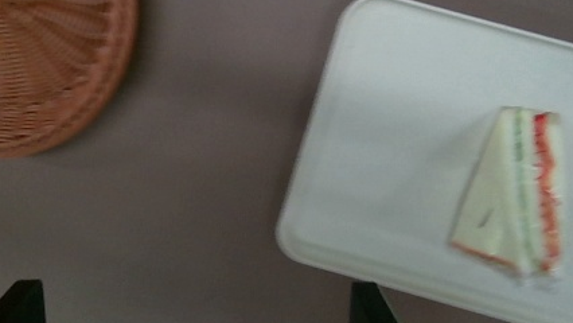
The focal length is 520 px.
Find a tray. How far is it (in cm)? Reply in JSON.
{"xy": [400, 116], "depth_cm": 47.1}
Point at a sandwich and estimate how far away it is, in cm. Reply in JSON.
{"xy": [515, 194], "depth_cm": 47.6}
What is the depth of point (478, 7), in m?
0.441
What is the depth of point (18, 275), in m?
0.567
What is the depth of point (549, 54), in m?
0.442
